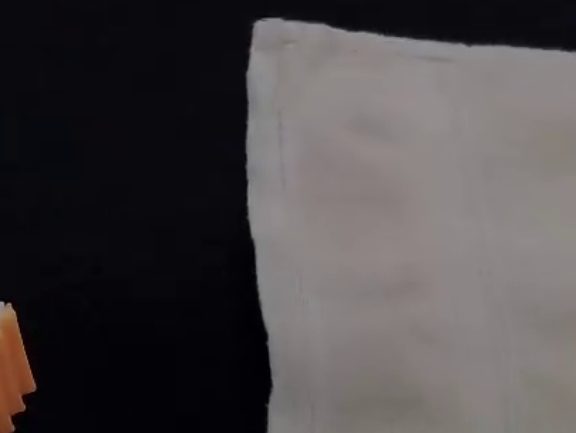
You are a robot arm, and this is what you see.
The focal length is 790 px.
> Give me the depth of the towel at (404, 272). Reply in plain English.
Estimated at 27.0 cm.
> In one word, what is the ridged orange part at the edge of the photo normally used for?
Gripping
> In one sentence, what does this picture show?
It shows the corner of a pale cloth against a black background, with part of an orange ridged gripper finger at the left edge.
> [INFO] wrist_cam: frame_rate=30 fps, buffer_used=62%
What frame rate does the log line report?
30 fps
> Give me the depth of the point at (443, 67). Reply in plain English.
Its depth is about 32.0 cm.
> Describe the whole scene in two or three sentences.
A pale, off-white piece of cloth with slightly wavy edges and faint creases lies on a plain black surface, with one of its corners in view. An orange, ridged gripper finger pokes in at the lower left edge. Nothing else is clearly visible.
